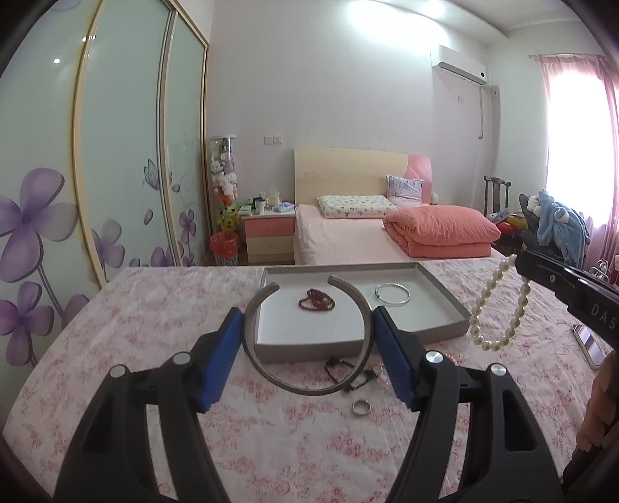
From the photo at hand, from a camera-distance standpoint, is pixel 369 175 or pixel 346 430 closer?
pixel 346 430

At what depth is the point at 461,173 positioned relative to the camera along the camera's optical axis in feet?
7.78

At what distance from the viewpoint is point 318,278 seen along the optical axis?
0.46 m

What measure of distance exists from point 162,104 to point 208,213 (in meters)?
1.28

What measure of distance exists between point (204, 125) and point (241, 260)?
137.9 cm

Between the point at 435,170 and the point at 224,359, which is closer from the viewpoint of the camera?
the point at 224,359

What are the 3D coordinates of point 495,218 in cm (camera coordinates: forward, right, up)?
(190.2, 194.2, 35.7)

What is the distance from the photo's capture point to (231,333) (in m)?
0.10

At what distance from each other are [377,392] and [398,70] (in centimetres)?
279.4

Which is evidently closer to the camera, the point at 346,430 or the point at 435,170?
the point at 346,430

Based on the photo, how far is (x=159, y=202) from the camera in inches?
50.70

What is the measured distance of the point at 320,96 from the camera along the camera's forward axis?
193.8 cm

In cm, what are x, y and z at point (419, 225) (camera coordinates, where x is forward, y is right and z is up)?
(122.2, 61.5, 15.0)

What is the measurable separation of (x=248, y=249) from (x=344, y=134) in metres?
1.45

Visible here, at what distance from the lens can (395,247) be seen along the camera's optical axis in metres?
1.42

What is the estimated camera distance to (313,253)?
4.416ft

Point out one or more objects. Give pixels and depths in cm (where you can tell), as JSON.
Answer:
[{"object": "shallow grey tray", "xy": [444, 294], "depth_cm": 38.0}, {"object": "dark red bead bracelet", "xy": [315, 302]}, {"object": "pearl bracelet", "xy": [499, 305]}, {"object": "grey open cuff bangle", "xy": [266, 371]}, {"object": "black bead string", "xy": [344, 367]}, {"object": "small silver ring", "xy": [361, 406]}]

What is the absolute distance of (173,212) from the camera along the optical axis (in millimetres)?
1440
